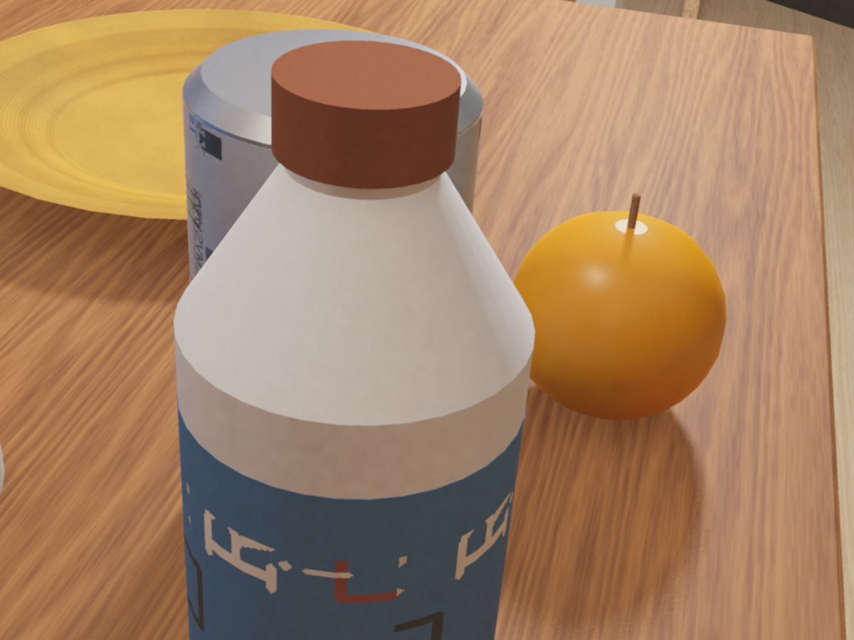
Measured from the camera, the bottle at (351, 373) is 19.0 centimeters away.
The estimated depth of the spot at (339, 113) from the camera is 18.1 centimeters.
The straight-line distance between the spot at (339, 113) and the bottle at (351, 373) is 4.0 centimeters.
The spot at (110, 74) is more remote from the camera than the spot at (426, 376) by 37.4 centimeters.
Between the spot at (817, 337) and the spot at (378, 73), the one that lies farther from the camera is the spot at (817, 337).
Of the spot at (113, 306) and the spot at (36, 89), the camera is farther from the spot at (36, 89).
